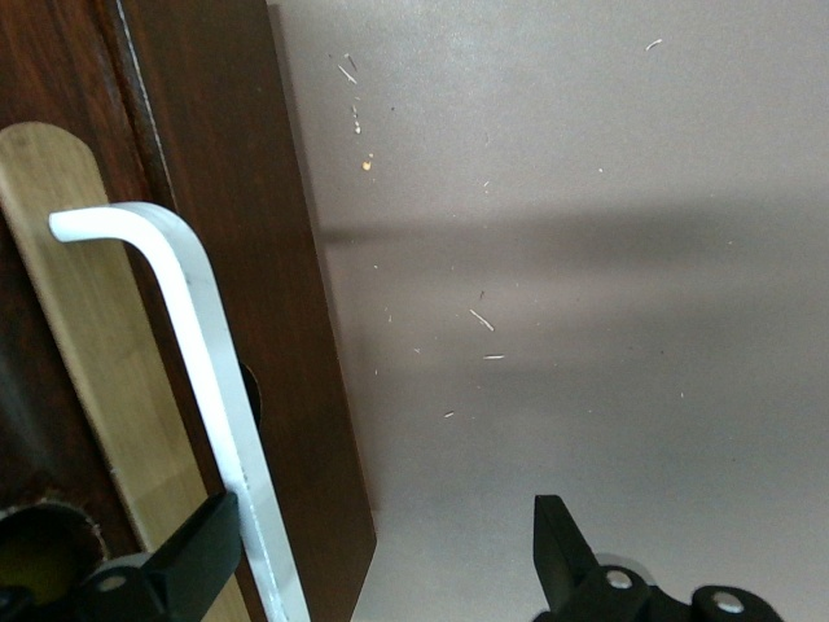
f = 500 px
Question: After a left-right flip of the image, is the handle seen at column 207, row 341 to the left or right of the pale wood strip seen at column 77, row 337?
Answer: left

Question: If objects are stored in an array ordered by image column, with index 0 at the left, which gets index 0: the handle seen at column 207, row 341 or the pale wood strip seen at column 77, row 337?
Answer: the pale wood strip

